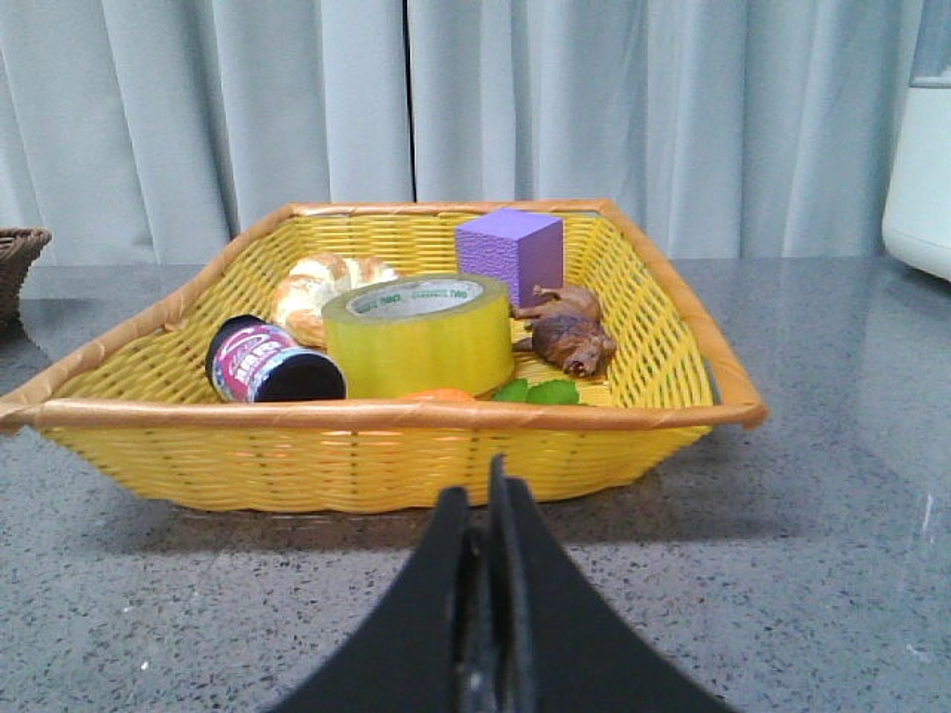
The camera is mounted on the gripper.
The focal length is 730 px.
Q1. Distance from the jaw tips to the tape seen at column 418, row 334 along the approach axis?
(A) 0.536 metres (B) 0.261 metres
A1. B

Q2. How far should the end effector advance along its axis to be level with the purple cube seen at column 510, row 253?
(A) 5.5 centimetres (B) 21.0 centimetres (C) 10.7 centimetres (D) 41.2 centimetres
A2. D

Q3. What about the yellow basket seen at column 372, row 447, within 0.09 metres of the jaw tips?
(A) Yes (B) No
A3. B

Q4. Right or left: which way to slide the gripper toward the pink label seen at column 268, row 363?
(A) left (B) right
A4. A

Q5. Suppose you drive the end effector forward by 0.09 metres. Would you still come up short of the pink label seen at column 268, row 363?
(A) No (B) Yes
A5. B

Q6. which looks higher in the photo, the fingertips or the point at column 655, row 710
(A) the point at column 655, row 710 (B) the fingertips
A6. B

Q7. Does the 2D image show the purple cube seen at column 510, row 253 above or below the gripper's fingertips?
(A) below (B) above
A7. B

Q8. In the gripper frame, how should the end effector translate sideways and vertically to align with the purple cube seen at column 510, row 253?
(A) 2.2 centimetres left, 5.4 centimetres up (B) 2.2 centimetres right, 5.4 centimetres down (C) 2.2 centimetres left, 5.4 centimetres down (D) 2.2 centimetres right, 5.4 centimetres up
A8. B

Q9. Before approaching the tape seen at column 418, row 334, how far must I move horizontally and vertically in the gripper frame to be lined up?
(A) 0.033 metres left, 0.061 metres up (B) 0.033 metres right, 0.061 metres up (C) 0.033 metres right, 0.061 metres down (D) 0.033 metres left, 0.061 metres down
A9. D

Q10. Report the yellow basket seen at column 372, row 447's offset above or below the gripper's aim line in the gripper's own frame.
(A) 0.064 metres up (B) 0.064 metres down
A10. B

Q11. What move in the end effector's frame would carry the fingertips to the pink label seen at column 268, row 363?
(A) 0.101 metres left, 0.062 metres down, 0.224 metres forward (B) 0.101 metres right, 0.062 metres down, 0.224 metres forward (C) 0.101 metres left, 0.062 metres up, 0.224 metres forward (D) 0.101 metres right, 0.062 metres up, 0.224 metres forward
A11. A

